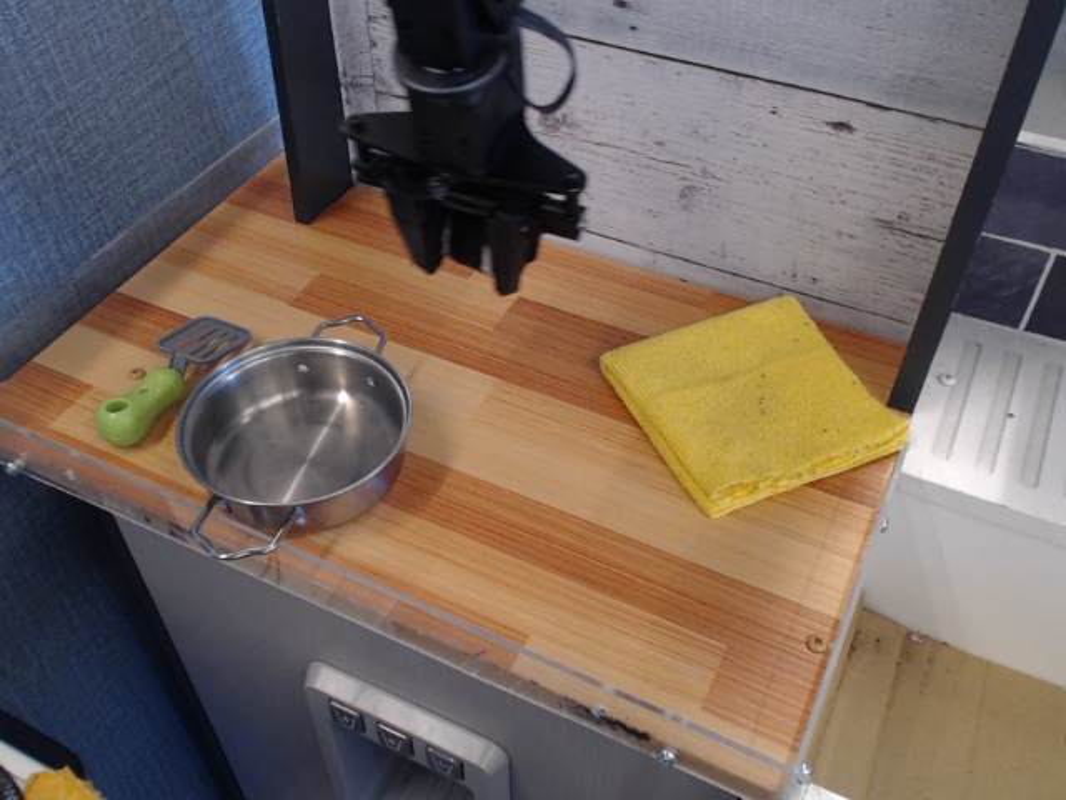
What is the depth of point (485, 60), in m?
0.355
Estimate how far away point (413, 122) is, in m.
0.377
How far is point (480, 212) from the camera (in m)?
0.413
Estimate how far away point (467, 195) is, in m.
0.408
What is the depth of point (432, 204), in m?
0.429
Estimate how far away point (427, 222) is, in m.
0.430
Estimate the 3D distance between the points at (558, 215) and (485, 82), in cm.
6.6
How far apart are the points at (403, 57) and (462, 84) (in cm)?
2.4
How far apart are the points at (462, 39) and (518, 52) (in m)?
0.052
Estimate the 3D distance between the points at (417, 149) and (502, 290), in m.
0.075
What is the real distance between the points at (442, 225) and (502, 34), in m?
0.117
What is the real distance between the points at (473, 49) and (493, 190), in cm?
7.4
